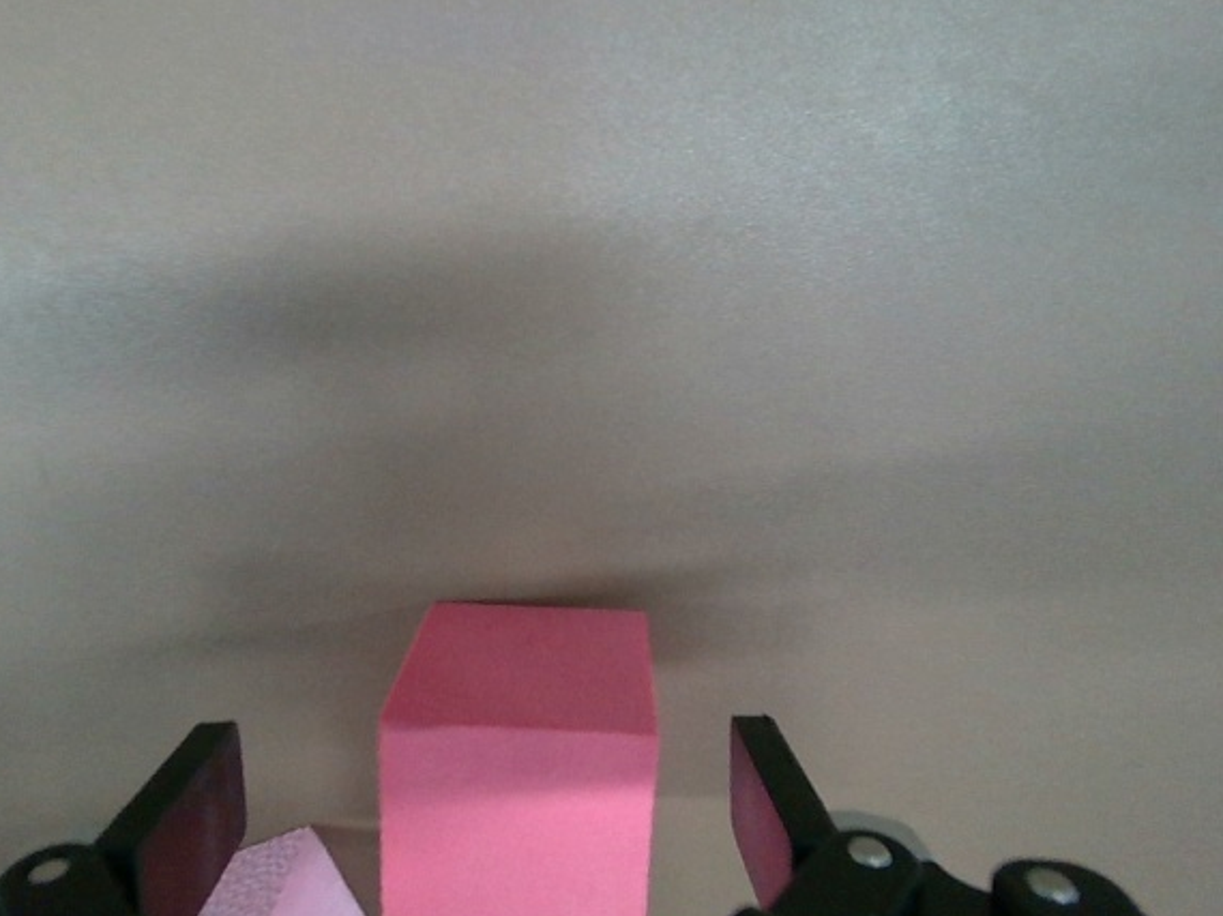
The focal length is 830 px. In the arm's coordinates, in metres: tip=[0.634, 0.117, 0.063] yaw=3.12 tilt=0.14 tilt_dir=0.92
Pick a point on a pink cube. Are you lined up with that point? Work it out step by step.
Pink cube: at (520, 822)
Spot straight below the gripper: (499, 683)
Gap right in the picture ≈ 0.006 m
Gap up in the picture ≈ -0.024 m
Picture right, in the arm's axes = (cos(yaw), sin(yaw)) = (cos(3.12), sin(3.12)) = (-1.000, 0.022)
Picture up, in the arm's axes = (-sin(yaw), cos(yaw)) = (-0.022, -1.000)
Move = gap right · picture right + gap up · picture up = 0.006 · (-1.000, 0.022) + (-0.024) · (-0.022, -1.000) = (-0.005, 0.024) m
Target = tip + move = (0.634, 0.117) + (-0.005, 0.024) = (0.629, 0.141) m
Distance to move = √((-0.005)² + 0.024²) = 0.025 m
Lined up (within 0.02 m)? 0.025 ≥ 0.02, so no
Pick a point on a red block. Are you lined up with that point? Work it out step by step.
Red block: at (516, 769)
Spot straight below the gripper: (499, 683)
Gap right in the picture ≈ 0.005 m
Gap up in the picture ≈ -0.012 m
Picture right, in the arm's axes = (cos(yaw), sin(yaw)) = (cos(3.12), sin(3.12)) = (-1.000, 0.022)
Picture up, in the arm's axes = (-sin(yaw), cos(yaw)) = (-0.022, -1.000)
Move = gap right · picture right + gap up · picture up = 0.005 · (-1.000, 0.022) + (-0.012) · (-0.022, -1.000) = (-0.005, 0.012) m
Target = tip + move = (0.634, 0.117) + (-0.005, 0.012) = (0.629, 0.129) m
Distance to move = √((-0.005)² + 0.012²) = 0.013 m
Lined up (within 0.02 m)? 0.013 < 0.02, so yes
